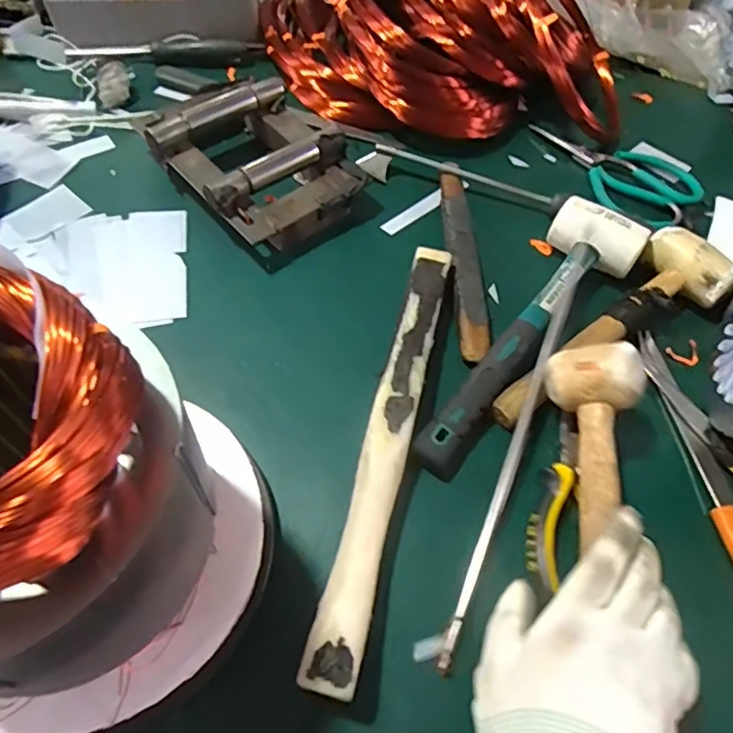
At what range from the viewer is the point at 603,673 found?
27.2 centimetres

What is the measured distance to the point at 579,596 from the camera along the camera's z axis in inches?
11.63

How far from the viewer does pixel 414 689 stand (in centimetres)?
31.8

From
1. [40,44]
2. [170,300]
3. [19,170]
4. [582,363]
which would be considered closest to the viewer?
[582,363]

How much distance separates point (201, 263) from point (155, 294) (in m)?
0.050

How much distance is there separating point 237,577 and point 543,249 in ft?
1.264

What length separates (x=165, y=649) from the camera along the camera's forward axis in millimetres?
308

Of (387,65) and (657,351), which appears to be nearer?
(657,351)

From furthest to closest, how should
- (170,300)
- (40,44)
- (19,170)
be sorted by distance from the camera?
(40,44), (19,170), (170,300)

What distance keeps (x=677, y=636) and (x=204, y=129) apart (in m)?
0.532

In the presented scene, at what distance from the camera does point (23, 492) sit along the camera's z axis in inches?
6.64

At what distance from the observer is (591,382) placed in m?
0.368

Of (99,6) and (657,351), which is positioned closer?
(657,351)

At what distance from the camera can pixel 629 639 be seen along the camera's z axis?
0.934 feet

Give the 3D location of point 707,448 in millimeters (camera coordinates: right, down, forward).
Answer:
(249, 59, 409)

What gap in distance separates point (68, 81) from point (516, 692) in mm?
673

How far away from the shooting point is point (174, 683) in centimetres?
30.3

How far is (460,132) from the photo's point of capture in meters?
0.588

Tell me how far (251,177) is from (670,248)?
364mm

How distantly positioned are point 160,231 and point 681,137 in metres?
0.590

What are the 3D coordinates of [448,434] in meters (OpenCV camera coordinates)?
(0.056, 0.046, 0.381)

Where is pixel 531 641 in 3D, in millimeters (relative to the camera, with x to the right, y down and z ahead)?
(85, 141, 290)
